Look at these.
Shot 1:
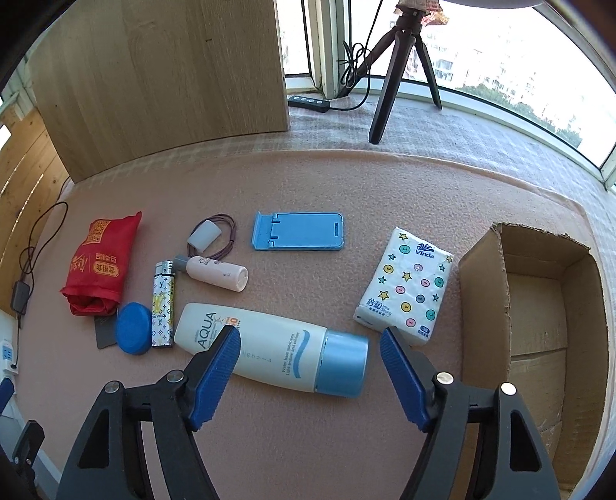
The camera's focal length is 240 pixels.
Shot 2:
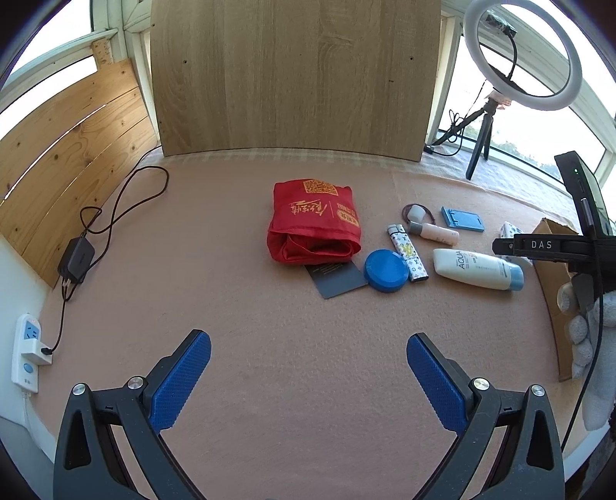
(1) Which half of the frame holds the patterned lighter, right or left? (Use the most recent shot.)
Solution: right
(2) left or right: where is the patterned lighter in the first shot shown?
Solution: left
